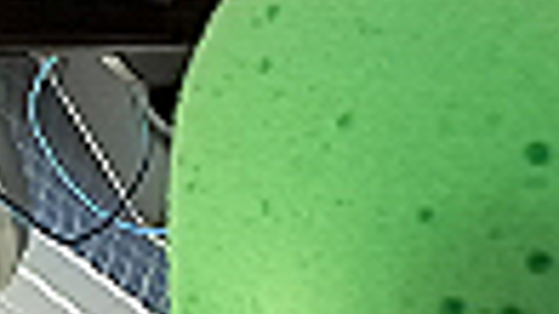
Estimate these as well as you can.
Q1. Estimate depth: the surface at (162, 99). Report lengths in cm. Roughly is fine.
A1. 46cm or so.

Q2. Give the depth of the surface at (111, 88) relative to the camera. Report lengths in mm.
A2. 488mm from the camera.

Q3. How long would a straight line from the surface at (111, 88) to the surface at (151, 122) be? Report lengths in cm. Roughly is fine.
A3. Straight line: 5cm.

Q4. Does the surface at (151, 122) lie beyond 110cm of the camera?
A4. no

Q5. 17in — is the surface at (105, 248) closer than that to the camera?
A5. no

